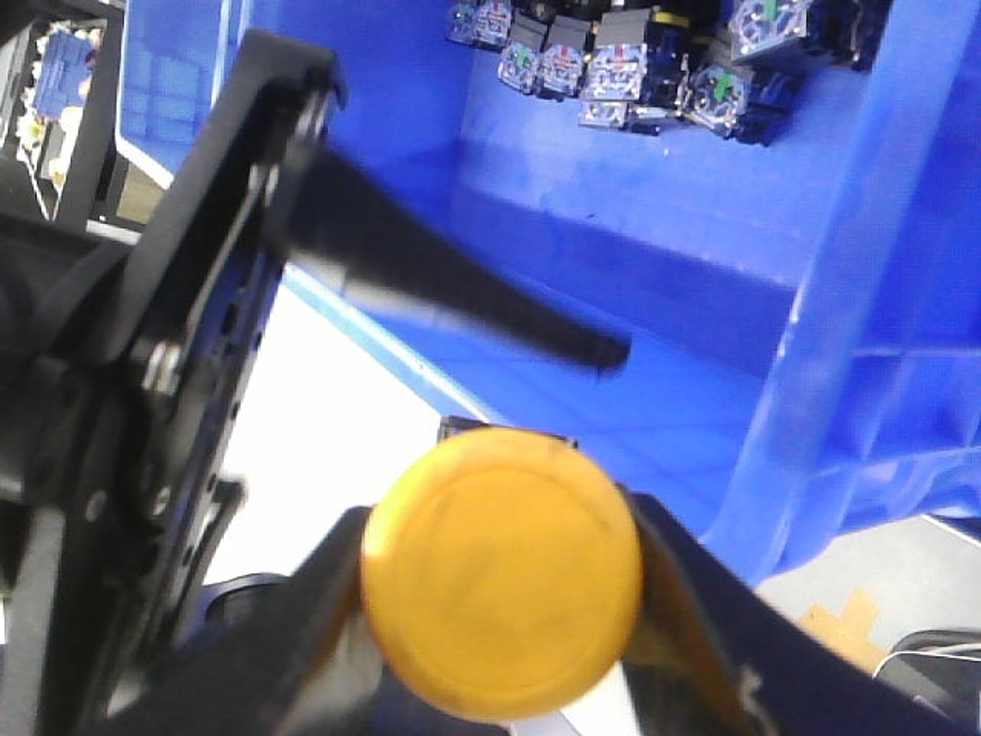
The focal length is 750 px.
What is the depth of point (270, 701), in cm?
6.7
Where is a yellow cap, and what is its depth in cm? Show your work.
Position in the image: (501, 548)
Opposite edges: (401, 677), (605, 473)
Size in the image = √((605 - 401)² + (677 - 473)²) = 288 px
True size ≈ 3.7 cm
Distance from the camera = focal length × true size / size in the image = 750 × 3.7 / 288 = 9.6 cm
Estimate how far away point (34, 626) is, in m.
0.13
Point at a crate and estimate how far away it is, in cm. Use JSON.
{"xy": [738, 275], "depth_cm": 35.6}
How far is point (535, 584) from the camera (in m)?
0.10
